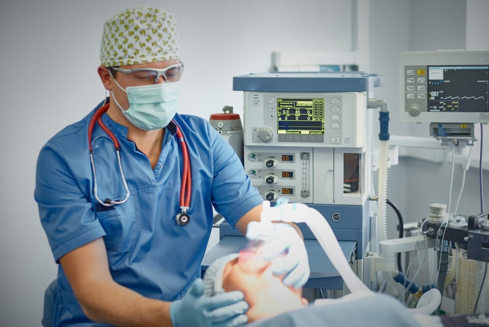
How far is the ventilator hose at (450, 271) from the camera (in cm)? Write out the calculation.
Opposite edges: (453, 249), (446, 288)
Physical span ~ 17.0 cm
Apparent span = sqrt((453 - 446)**2 + (288 - 249)**2) = 40 px
Focal length ~ 570 px
Distance = focal length * physical span / apparent span = 570 * 17.0 / 40 = 242.2 cm
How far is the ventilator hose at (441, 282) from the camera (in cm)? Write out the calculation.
Opposite edges: (441, 251), (439, 311)
Physical span ~ 23.5 cm
Apparent span = sqrt((441 - 439)**2 + (311 - 251)**2) = 60 px
Distance = focal length * physical span / apparent span = 570 * 23.5 / 60 = 223.2 cm
